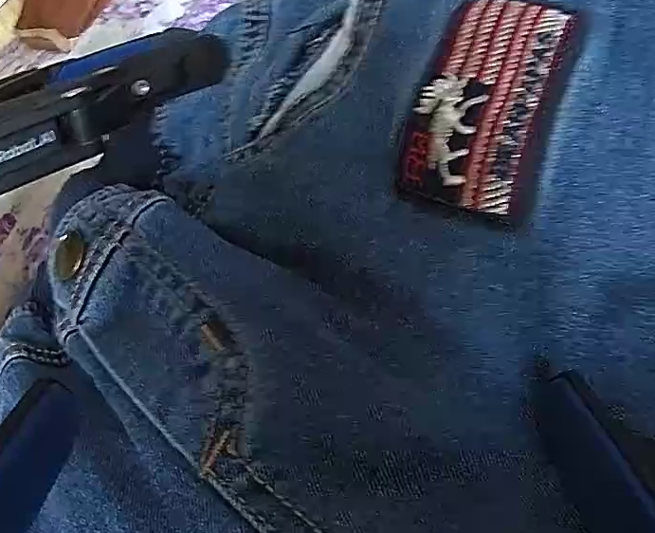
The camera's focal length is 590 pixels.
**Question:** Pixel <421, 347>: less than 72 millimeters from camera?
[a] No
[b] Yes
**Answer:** [a]

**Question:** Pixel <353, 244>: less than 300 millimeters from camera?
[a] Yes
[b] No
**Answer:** [a]

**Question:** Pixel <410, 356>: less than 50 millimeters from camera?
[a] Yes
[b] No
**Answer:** [b]

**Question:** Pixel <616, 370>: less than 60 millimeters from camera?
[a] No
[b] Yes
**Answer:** [a]

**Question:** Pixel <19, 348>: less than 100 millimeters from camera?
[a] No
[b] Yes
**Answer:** [a]

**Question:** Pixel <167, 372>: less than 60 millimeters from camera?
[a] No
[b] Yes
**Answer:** [a]

